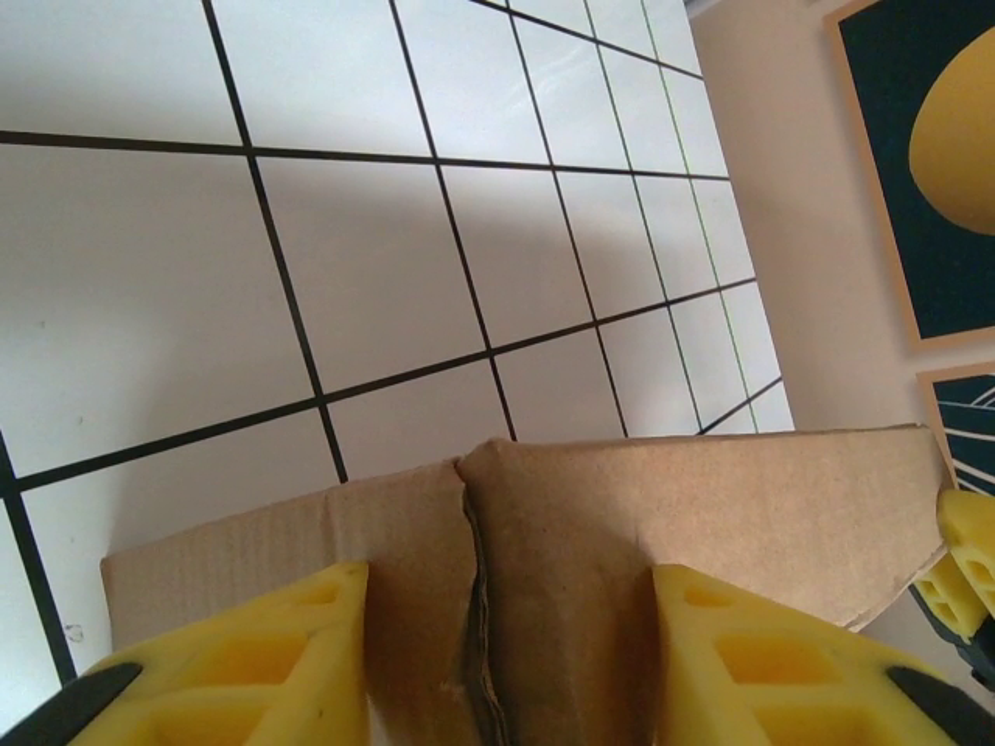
forward gripper travel left to the bare cardboard near (816,521): 5.2 cm
the bare cardboard near (816,521) left or right of hand: Right
